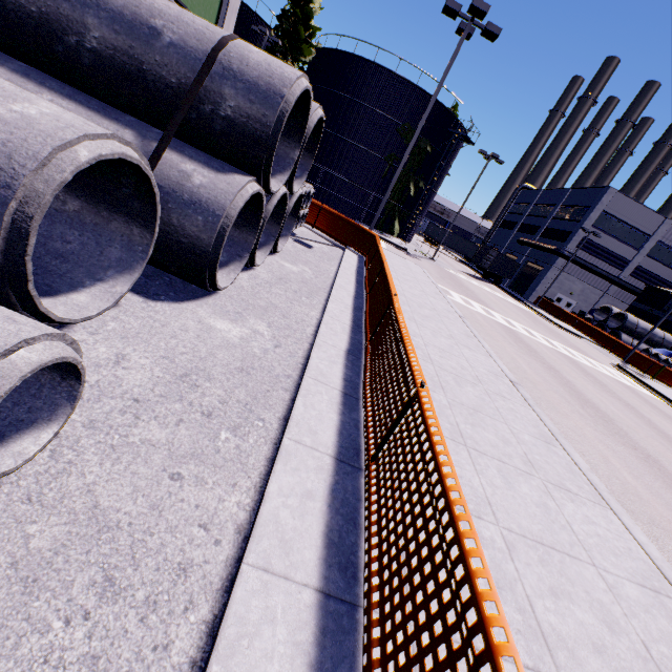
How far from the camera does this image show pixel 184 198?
15.6 feet

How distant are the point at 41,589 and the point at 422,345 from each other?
7.12 meters

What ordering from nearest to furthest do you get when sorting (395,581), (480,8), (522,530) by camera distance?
(395,581) → (522,530) → (480,8)

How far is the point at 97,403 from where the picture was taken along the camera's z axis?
2.94 metres

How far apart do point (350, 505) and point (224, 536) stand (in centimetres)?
109

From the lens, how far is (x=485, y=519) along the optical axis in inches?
142

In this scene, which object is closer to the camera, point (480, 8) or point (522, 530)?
point (522, 530)

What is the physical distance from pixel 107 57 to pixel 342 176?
29.6 metres

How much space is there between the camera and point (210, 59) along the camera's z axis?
4.95 meters

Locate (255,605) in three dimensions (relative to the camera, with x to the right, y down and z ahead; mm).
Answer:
(-488, 1636, 2041)

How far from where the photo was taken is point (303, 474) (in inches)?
121

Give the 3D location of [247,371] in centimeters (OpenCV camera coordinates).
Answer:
(-113, 45, 429)

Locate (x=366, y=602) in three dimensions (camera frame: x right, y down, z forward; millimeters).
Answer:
(209, 1798, 2270)

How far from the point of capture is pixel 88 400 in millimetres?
2926

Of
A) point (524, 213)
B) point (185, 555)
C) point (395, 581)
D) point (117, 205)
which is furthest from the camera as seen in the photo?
point (524, 213)

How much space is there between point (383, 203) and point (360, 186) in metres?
18.2

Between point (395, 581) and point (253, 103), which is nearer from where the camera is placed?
point (395, 581)

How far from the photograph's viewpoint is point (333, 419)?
3959mm

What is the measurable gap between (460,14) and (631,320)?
32.2 meters

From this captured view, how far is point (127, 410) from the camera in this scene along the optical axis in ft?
9.89

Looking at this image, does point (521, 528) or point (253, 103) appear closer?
point (521, 528)

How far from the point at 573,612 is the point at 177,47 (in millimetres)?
8283

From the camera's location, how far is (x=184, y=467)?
9.10 ft
